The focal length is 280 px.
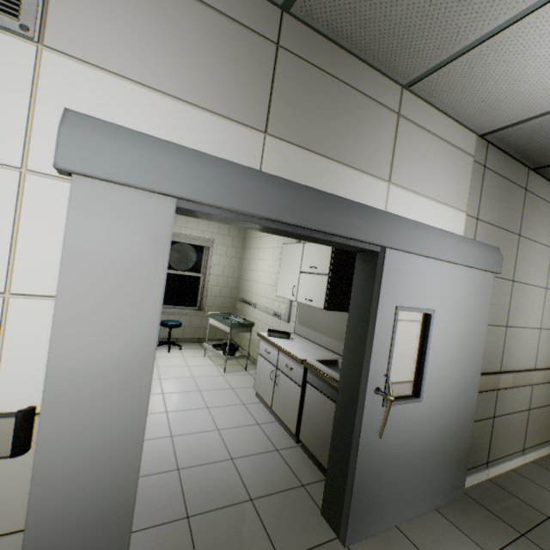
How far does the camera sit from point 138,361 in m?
1.25

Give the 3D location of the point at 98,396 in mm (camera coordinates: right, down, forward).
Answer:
(-764, 526, 1189)

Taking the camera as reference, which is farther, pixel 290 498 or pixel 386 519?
pixel 290 498

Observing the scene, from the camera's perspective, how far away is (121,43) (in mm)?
1214

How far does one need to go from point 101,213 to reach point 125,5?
935 millimetres

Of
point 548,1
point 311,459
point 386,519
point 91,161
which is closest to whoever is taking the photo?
point 91,161

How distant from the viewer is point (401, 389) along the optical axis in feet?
7.29

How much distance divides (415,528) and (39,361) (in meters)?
2.85

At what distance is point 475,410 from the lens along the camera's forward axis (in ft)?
9.03

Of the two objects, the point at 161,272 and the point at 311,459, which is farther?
the point at 311,459

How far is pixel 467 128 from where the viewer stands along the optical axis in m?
2.37

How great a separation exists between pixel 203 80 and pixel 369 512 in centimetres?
298

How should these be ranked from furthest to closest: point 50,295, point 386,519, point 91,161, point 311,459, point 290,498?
point 311,459
point 290,498
point 386,519
point 50,295
point 91,161

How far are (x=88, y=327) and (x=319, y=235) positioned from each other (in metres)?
1.29

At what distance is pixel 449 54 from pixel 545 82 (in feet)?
2.28

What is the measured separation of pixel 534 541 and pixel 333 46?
397 centimetres

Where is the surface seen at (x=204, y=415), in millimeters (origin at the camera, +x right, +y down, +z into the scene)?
(-869, 1721, 3369)

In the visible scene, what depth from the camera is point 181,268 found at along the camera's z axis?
20.8ft

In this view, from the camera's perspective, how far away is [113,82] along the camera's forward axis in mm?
1209

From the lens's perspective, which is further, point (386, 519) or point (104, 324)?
point (386, 519)

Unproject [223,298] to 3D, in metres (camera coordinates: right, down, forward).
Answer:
(-1.26, 0.57, 6.65)

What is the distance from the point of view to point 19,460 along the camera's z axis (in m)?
1.15

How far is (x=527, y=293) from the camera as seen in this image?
3082 millimetres
